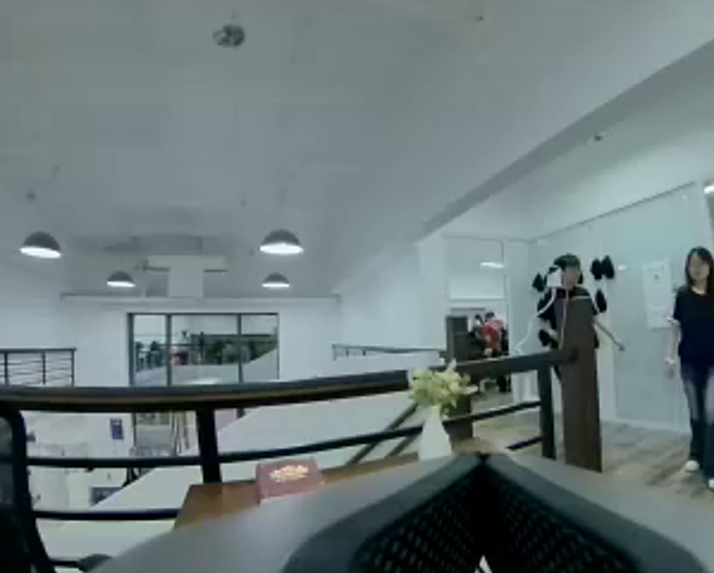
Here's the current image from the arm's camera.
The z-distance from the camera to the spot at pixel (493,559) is 9 centimeters.
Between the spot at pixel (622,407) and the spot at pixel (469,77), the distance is 356 centimeters.
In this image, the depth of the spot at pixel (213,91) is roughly 323 centimeters.
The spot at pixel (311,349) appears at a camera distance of 617 centimeters.
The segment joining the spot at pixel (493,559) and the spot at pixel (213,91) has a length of 393 centimeters.
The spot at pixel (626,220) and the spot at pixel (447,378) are 333 centimeters apart.
